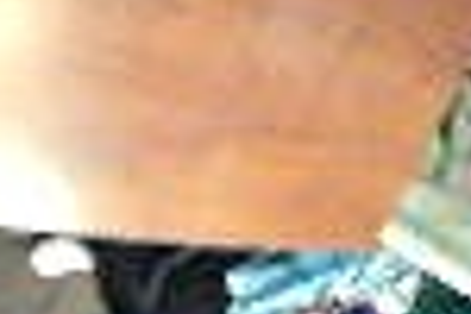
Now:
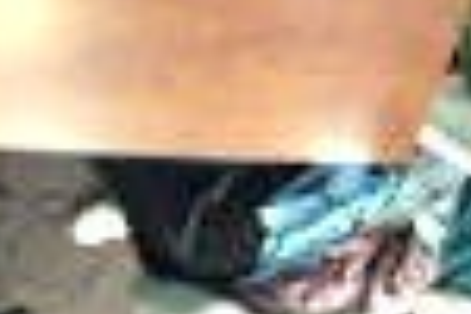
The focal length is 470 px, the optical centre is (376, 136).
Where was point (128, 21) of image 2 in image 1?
[107, 106]
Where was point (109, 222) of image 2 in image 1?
[71, 257]
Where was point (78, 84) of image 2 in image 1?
[52, 166]
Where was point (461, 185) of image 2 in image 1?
[423, 273]
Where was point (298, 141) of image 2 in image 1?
[267, 235]
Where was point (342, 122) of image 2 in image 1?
[312, 221]
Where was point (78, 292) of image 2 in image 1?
out of view
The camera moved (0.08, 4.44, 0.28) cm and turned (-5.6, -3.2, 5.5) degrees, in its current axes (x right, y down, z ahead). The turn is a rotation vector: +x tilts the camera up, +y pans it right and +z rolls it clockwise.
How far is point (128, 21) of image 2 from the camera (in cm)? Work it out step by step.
Same point in image 1: (107, 106)
Lens distortion: too large to triangulate
Depth: about 27.9 cm
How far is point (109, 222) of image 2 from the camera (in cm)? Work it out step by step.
Same point in image 1: (71, 257)
Lens distortion: too large to triangulate
Depth: about 107.5 cm
